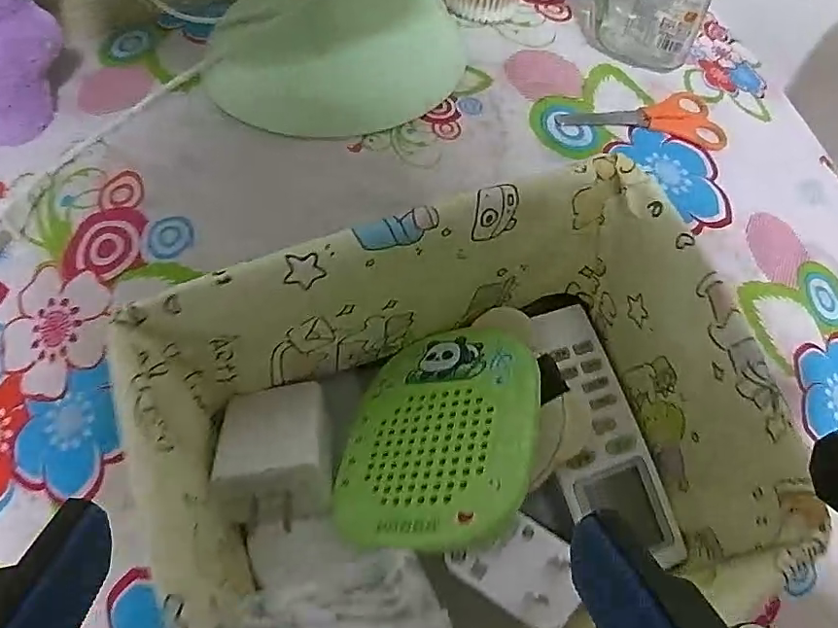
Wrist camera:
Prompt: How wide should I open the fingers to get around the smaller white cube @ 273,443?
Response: Around 42 mm.

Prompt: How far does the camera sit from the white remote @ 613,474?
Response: Around 214 mm.

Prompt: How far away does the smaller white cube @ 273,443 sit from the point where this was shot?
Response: Around 210 mm.

